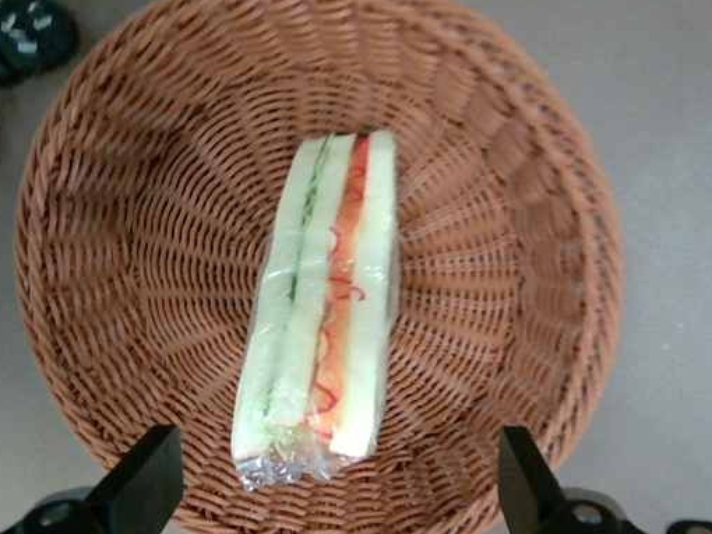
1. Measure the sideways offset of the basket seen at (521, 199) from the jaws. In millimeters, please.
Probably 80 mm right.
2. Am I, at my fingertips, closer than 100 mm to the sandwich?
Yes.
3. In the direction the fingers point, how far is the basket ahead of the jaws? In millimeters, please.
About 115 mm.
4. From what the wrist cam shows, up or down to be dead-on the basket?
The gripper should go up.
